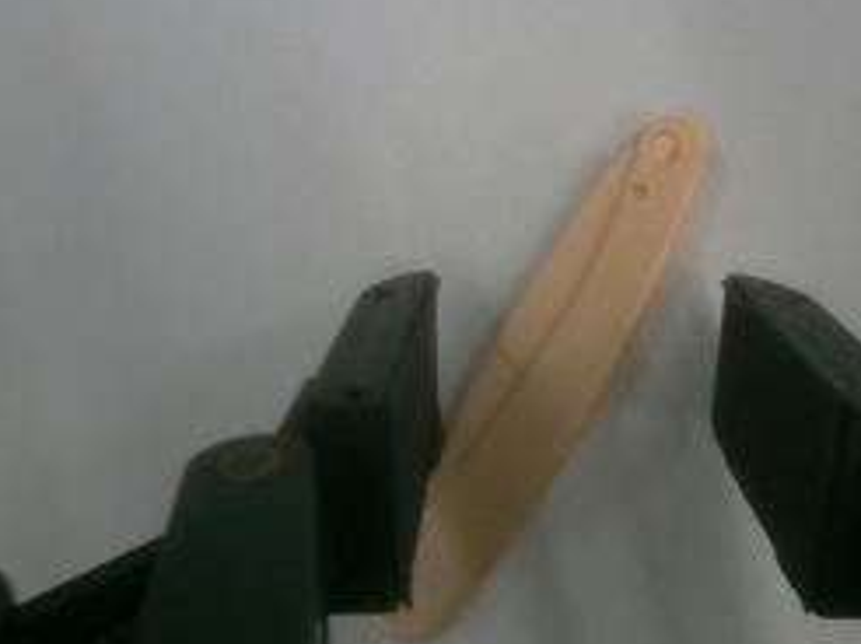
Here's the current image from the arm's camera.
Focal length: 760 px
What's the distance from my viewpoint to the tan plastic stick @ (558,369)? 107 mm.
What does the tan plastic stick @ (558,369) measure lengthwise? 86 mm.
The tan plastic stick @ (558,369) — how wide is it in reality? 18 mm.
